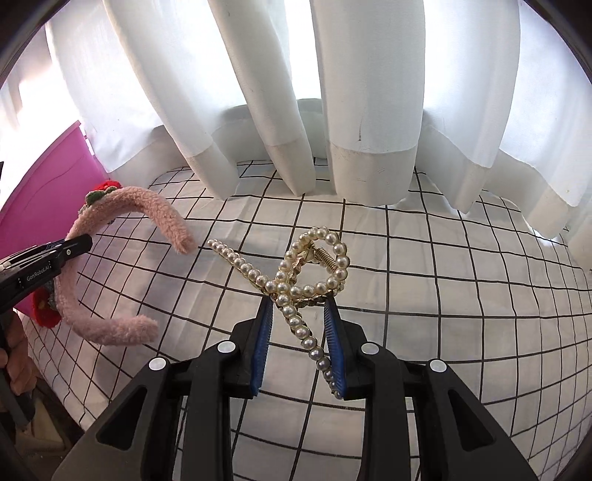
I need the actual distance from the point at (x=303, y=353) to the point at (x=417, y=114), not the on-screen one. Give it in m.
0.223m.
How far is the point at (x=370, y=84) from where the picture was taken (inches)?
5.1in.
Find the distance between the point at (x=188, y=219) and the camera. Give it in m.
0.262m.
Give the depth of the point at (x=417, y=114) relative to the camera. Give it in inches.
6.1in.
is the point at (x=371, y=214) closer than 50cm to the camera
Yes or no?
Yes.
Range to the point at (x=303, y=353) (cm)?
16.1cm.
